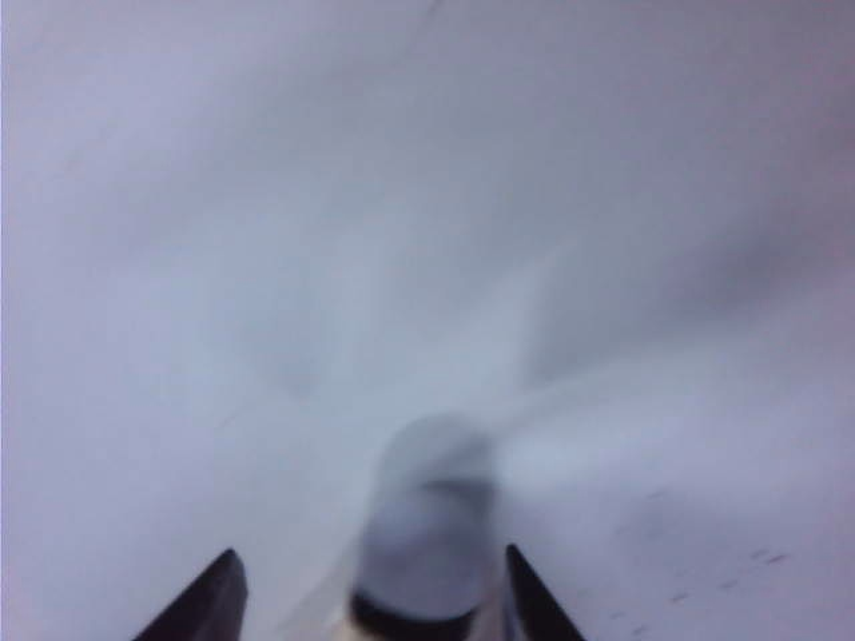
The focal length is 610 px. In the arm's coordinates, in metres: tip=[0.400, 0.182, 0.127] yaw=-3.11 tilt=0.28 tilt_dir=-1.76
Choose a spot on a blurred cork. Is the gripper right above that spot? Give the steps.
Blurred cork: at (425, 536)
Where the gripper would land: (386, 434)
Error right in the picture ≈ 0.009 m
Error up in the picture ≈ -0.027 m
Picture right, in the arm's axes = (cos(yaw), sin(yaw)) = (cos(-3.11), sin(-3.11)) = (-1.000, -0.032)
Picture up, in the arm's axes = (-sin(yaw), cos(yaw)) = (0.032, -1.000)
Move = error right · picture right + error up · picture up = 0.009 · (-1.000, -0.032) + (-0.027) · (0.032, -1.000) = (-0.010, 0.027) m
New position = tip + move = (0.400, 0.182) + (-0.010, 0.027) = (0.390, 0.209) m
Length of the move = √((-0.010)² + 0.027²) = 0.029 m
Lined up (within 0.02 m)? 0.029 ≥ 0.02, so no
